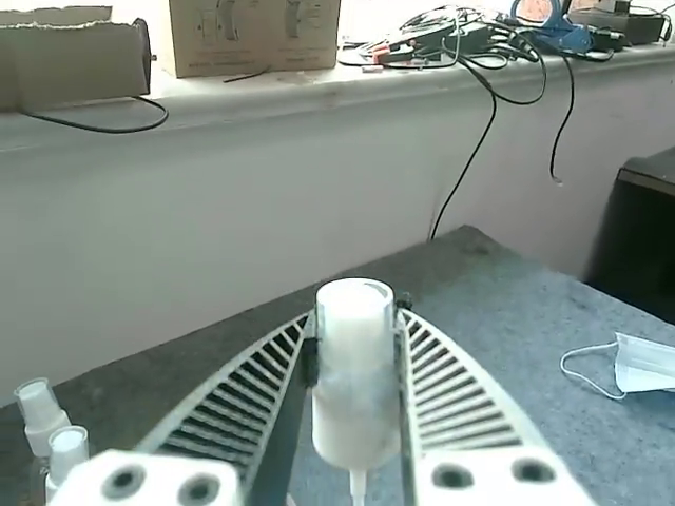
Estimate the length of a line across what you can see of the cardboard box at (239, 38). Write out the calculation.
Physical size ≈ 18.5 cm
Opposite edges: (161, 38), (336, 38)
Apparent size = 336 − 161 = 175 px
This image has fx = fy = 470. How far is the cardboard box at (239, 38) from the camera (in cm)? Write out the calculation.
Distance = focal length × physical size ÷ apparent size = 470 × 18.5 ÷ 175 = 49.7 cm
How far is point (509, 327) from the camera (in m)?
0.563
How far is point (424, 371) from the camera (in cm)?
10.7
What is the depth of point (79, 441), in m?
0.242
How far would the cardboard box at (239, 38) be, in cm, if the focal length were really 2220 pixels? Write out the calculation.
Distance = focal length × physical size ÷ apparent size = 2220 × 18.5 ÷ 175 = 234.7 cm
